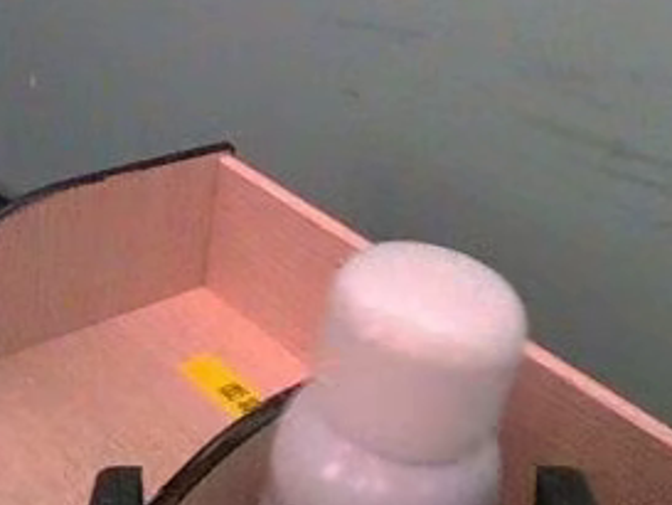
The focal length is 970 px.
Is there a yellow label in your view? Yes, there is a yellow label with dark markings.
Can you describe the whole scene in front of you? A white, rounded bottle-like object with a cap stands close to my camera, between two dark gripper tips at the bottom edge. Behind it is an open, pinkish wooden box or drawer with a dark rim on part of its edge and a yellow label inside. The background is a plain grey surface with a few faint marks.
Is the spot at pixel <542, 84> nearer than 5 inches to the camera or not? Return a boolean. False
Estimate, in the real 3D scene, the distance from the spot at pixel <23, 13> to the point at <380, 461>. About 16 inches
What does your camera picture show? It shows a white capped container in front of an open, pinkish wooden box or drawer, with a grey surface beyond.
How far apart are the spot at pixel <306, 254> and the spot at pixel <107, 183> in real space, point to point? About 3 inches
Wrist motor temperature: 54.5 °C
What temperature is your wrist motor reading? 54.5 °C
Please tell me the depth of the point at <380, 461> as seen from the camera. About 7 inches
